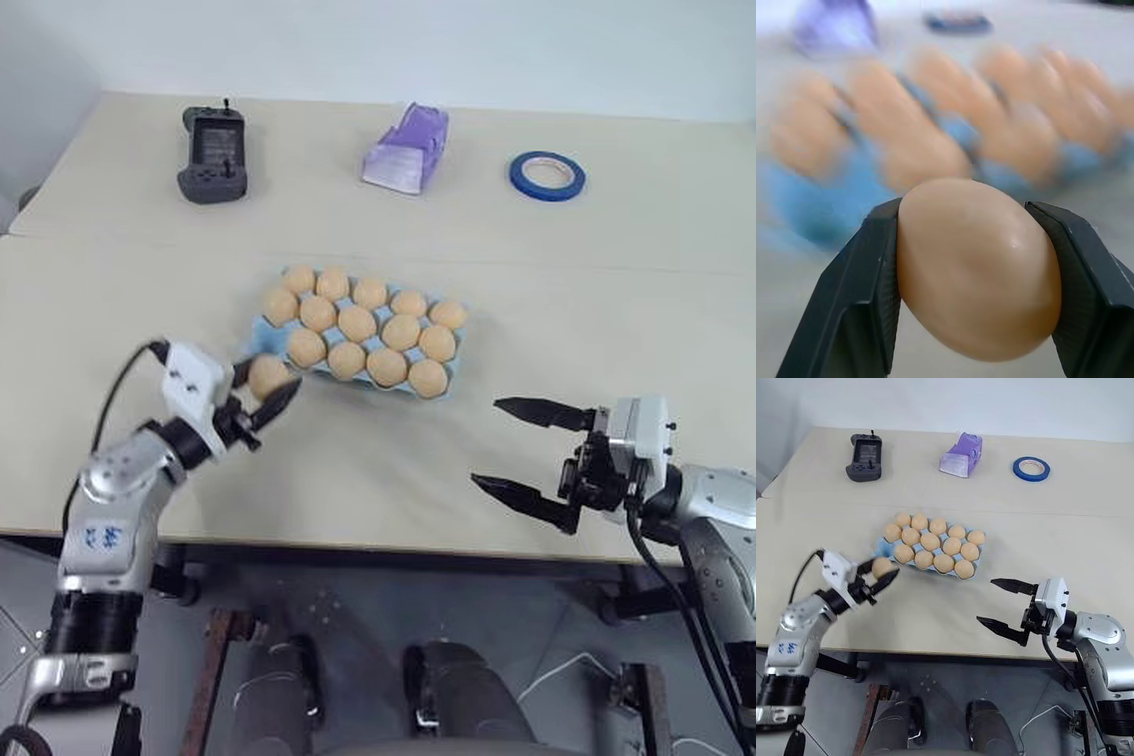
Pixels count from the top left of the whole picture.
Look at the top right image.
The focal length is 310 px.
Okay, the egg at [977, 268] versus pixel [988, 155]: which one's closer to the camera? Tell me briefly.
Between the egg at [977, 268] and pixel [988, 155], the lens is nearest to the egg at [977, 268].
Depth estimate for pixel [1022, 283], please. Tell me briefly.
From the viewpoint of this photo, pixel [1022, 283] is 6.7 cm away.
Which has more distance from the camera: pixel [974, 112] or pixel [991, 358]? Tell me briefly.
Of pixel [991, 358] and pixel [974, 112], the more distant from the viewpoint is pixel [974, 112].
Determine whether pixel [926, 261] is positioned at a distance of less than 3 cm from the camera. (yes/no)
no
